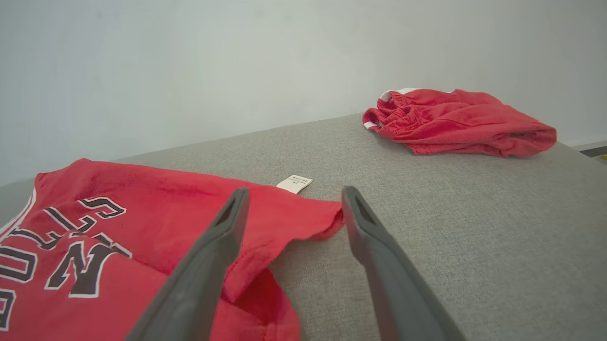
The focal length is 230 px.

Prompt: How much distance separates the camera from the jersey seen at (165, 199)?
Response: approx. 0.253 m

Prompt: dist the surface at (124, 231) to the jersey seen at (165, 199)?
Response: approx. 0.049 m

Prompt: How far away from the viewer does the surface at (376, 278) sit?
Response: approx. 0.073 m

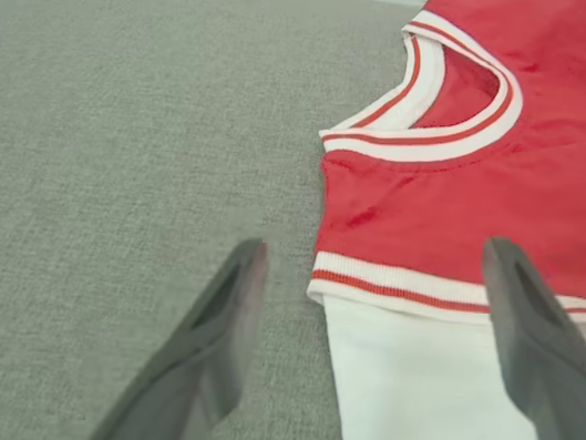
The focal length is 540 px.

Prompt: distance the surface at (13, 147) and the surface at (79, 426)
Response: approx. 0.136 m

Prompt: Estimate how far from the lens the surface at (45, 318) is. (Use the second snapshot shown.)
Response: approx. 0.186 m

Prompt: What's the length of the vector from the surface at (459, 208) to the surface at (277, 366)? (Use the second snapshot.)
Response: approx. 0.096 m

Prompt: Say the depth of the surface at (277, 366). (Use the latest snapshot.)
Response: approx. 0.173 m

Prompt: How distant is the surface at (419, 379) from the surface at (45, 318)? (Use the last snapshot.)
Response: approx. 0.124 m

